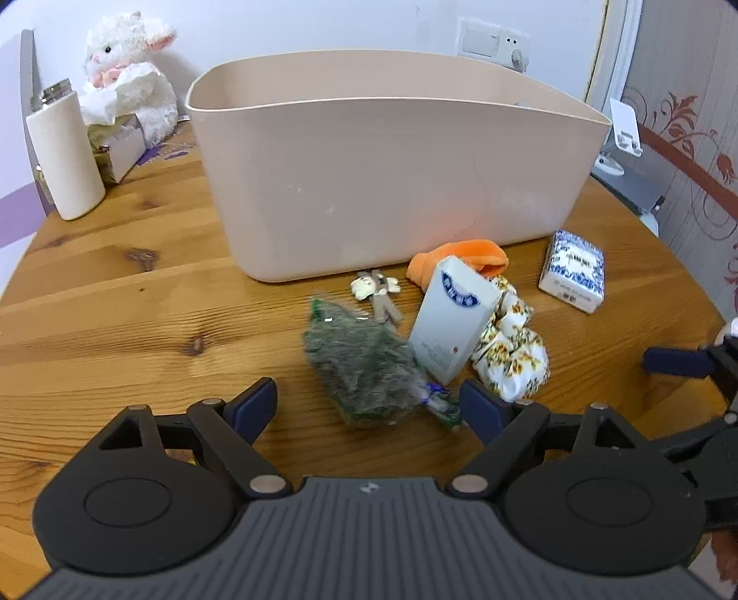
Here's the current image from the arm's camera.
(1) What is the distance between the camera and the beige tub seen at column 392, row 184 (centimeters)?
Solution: 17.1 cm
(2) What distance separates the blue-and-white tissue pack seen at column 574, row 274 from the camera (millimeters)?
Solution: 208 mm
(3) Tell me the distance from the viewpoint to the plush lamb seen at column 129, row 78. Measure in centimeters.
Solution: 29.5 cm
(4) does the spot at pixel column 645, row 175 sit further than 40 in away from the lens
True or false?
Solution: False
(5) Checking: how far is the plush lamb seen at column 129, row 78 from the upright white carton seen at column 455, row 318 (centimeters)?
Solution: 48.7 cm
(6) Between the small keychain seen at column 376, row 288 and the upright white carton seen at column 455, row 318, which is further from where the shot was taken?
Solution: The small keychain
